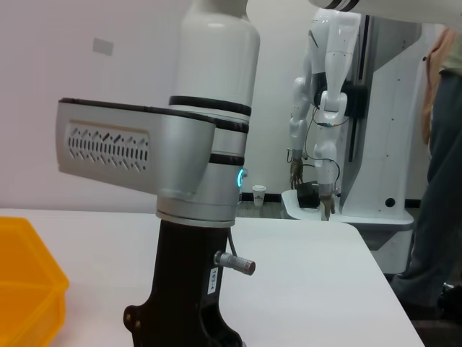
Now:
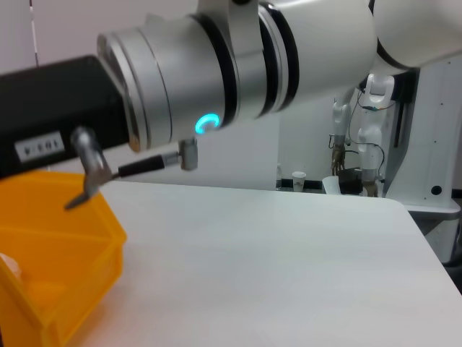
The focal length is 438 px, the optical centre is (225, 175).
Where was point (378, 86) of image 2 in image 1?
[332, 103]
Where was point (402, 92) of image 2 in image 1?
[355, 108]
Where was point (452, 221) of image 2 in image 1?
[407, 232]
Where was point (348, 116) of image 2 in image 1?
[304, 131]
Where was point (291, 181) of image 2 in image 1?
[251, 194]
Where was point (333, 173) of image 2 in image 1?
[292, 187]
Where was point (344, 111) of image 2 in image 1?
[301, 126]
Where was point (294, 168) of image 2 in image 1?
[255, 182]
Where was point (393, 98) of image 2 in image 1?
[346, 114]
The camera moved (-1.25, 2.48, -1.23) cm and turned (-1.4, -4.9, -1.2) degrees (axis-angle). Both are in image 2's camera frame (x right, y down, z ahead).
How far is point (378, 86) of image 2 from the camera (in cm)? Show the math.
Match in image 1: (332, 103)
Lens distortion: small
With the camera's turn undone = (332, 103) rotated by (1.4, 4.9, 1.2) degrees = (375, 93)
Parallax in y = 93 − 86 = 7 px, too small to triangulate
Estimated depth ≈ 168.1 cm
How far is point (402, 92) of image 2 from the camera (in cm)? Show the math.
Match in image 1: (355, 108)
Lens distortion: small
With the camera's turn undone = (355, 108) rotated by (1.4, 4.9, 1.2) degrees = (399, 98)
Parallax in y = 98 − 92 = 6 px, too small to triangulate
Estimated depth ≈ 182.2 cm
